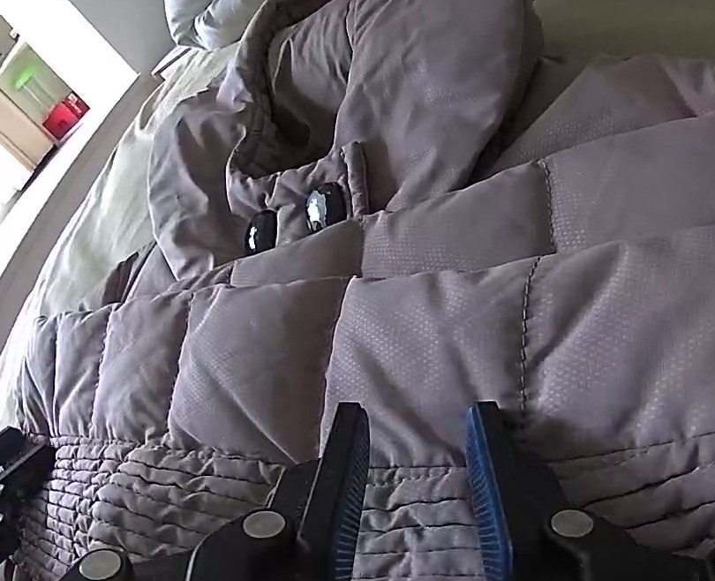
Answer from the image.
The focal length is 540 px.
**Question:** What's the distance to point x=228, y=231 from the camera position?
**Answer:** It's 299 millimeters away.

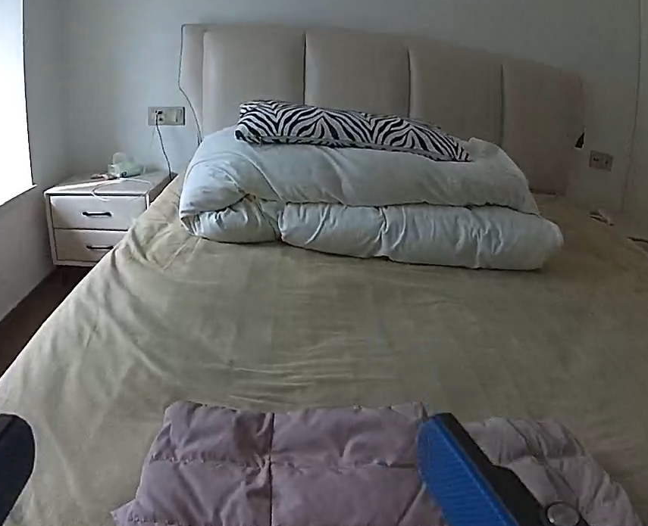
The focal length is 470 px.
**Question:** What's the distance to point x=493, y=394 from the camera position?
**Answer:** It's 649 millimeters away.

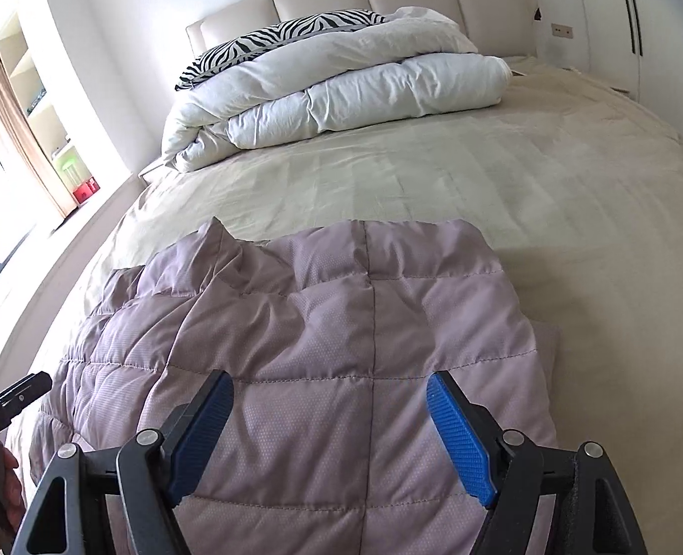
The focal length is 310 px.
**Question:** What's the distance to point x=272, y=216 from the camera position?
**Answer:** It's 456 millimeters away.

